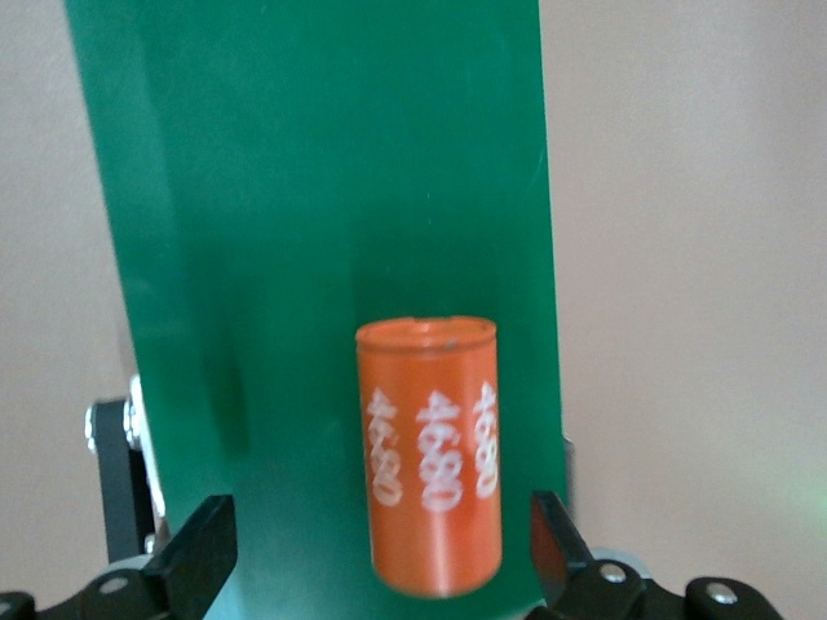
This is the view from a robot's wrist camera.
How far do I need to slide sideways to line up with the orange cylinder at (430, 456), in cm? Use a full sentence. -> Seen from the wrist camera, the orange cylinder at (430, 456) is offset from the fingertips by 1.4 cm right.
